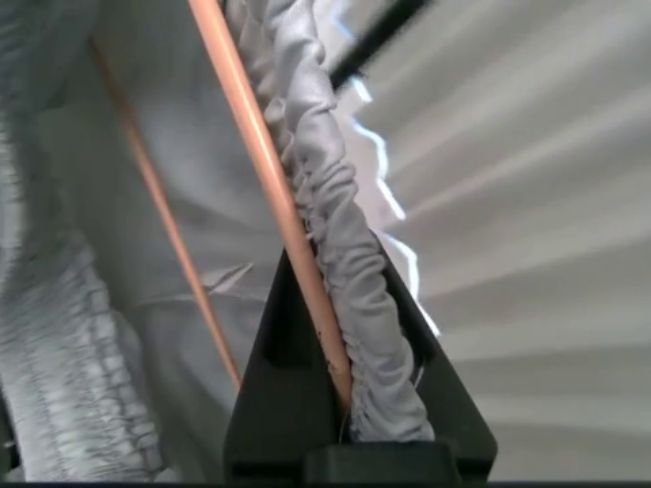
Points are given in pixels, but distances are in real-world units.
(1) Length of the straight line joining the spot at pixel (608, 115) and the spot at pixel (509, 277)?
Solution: 423 mm
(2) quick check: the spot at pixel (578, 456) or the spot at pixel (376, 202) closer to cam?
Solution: Looks like the spot at pixel (578, 456).
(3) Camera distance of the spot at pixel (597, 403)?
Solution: Maybe 1009 mm.
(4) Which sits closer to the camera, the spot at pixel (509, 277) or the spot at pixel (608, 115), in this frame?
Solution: The closer one is the spot at pixel (608, 115).
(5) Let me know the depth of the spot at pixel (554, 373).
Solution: Roughly 1076 mm from the viewpoint.
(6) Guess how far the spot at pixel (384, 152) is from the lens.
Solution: It's 1509 mm away.
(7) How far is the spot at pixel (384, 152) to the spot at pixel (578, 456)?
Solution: It's about 1006 mm.
